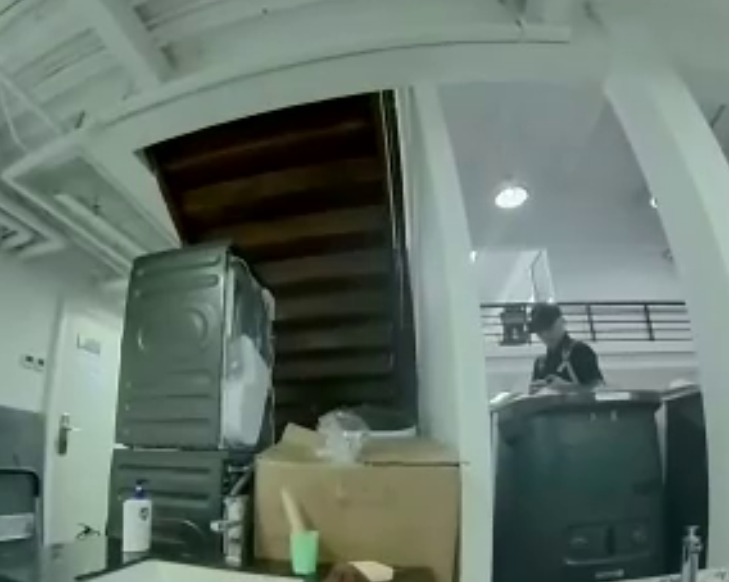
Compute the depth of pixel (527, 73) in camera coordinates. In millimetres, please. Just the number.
1707

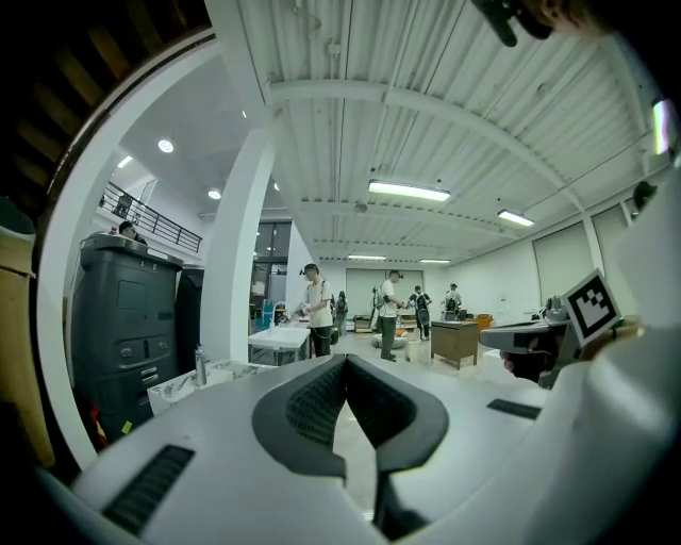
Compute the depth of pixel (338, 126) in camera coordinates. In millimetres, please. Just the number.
1410

